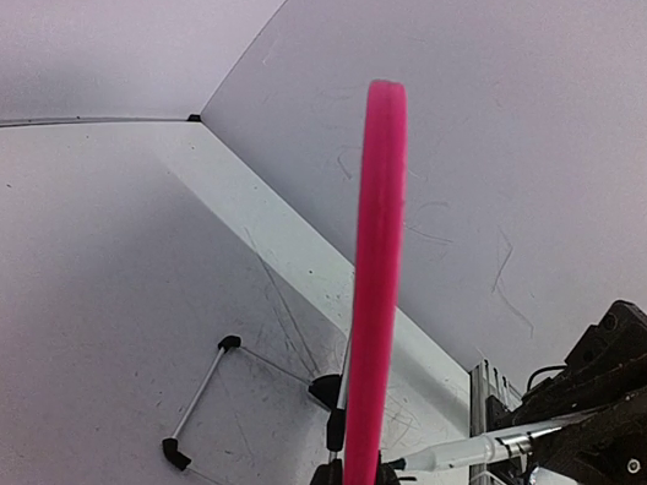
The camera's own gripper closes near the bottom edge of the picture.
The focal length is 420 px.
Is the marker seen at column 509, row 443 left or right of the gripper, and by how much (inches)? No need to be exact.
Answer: Right 2 inches
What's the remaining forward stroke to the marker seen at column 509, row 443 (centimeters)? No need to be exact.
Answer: 2 centimeters
